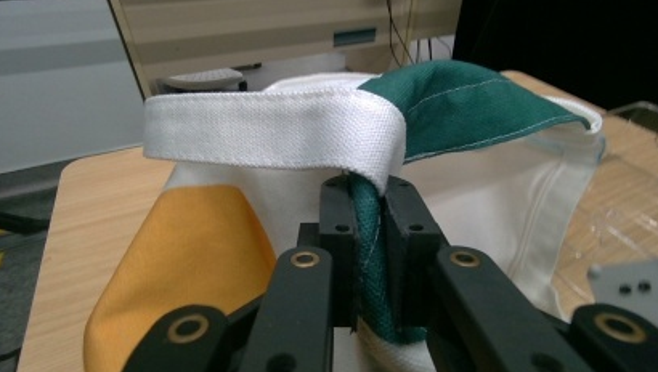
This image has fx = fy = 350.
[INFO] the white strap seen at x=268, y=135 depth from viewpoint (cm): 10.9
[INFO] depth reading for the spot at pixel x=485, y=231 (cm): 25.6
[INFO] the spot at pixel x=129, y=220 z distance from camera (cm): 36.7
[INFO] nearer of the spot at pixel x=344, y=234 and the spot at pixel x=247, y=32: spot at pixel x=344, y=234
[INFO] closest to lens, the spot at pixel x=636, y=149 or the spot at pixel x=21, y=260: spot at pixel x=636, y=149
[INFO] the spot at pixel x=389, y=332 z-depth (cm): 8.8
